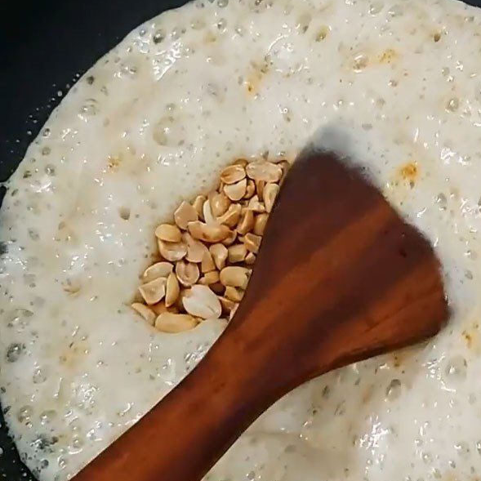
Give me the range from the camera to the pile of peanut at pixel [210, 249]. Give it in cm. 44.9 centimeters.
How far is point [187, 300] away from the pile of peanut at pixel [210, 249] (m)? 0.022 meters.
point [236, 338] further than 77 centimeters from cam No.
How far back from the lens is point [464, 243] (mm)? 423 millimeters.
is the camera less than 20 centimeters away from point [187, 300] No.
